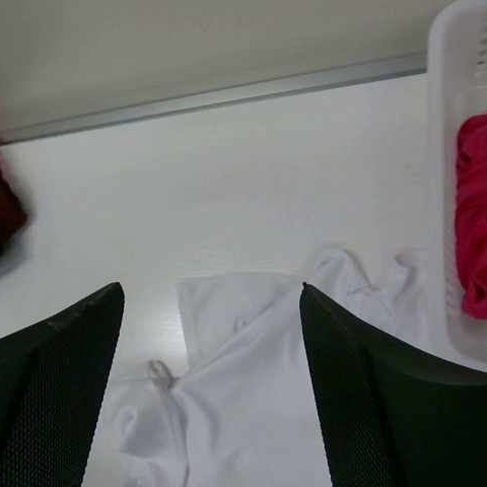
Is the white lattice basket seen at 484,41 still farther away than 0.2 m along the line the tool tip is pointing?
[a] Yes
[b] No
[a] Yes

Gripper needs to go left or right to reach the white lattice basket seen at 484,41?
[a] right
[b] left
[a] right

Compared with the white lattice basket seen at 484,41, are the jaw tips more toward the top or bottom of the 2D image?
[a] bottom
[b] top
[a] bottom

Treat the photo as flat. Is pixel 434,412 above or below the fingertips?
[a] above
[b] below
[b] below

